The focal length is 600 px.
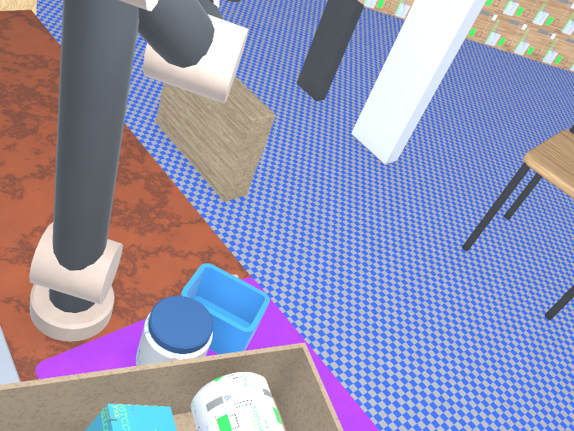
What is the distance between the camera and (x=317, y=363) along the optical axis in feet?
2.860

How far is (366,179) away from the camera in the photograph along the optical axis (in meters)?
2.499

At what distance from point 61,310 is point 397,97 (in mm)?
1967

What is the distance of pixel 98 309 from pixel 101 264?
0.096m

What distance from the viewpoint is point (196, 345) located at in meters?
0.715

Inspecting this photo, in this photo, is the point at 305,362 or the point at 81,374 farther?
the point at 305,362

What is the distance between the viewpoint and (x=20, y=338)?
2.473 ft

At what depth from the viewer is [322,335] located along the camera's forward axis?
182.2 cm

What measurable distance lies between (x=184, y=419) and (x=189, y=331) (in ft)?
0.372

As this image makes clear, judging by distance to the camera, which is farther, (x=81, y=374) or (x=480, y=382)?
(x=480, y=382)

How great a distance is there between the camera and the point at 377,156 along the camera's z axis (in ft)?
8.657

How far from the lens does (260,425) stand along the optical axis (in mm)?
619

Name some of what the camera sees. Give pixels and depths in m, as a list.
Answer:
- bin [229, 304]: 0.875 m
- jar [175, 331]: 0.718 m

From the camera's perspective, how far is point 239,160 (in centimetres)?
199.6

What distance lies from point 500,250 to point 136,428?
2.100 m

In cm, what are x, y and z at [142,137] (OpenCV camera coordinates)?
(-53.8, -29.1, 223.1)

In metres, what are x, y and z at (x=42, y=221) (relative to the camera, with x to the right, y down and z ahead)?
(-0.368, 0.010, 0.899)
